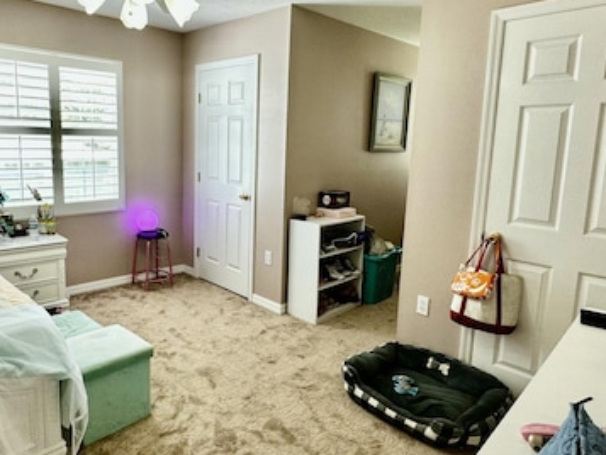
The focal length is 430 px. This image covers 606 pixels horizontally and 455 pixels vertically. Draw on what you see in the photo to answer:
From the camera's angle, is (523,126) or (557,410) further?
(523,126)

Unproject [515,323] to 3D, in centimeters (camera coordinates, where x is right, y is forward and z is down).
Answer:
(111, 251, 50)

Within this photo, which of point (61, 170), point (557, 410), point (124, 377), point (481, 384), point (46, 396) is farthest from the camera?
point (61, 170)

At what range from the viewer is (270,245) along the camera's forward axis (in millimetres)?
3711

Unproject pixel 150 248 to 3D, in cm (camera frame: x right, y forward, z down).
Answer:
(-157, 422, 20)

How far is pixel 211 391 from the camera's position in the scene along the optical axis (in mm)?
2515

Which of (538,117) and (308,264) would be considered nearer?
(538,117)

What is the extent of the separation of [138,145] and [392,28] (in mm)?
2654

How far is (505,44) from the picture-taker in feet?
7.84

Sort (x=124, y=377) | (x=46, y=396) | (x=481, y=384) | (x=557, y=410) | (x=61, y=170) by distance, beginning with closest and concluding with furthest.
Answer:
1. (x=557, y=410)
2. (x=46, y=396)
3. (x=124, y=377)
4. (x=481, y=384)
5. (x=61, y=170)

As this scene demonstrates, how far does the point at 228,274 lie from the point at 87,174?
1595 mm

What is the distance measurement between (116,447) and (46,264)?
5.66 ft

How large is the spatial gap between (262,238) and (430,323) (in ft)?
5.08

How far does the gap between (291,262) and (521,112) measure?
78.6 inches

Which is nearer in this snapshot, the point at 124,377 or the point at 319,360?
the point at 124,377

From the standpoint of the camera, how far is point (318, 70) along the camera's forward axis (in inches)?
143

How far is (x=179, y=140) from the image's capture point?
435 cm

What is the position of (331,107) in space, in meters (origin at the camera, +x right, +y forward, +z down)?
(0.22, 3.83, -1.08)

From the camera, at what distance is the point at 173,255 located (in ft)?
14.8

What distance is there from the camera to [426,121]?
2.72 m

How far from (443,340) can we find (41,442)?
7.31ft

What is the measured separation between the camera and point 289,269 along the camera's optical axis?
3.68 m

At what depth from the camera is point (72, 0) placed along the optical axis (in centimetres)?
318
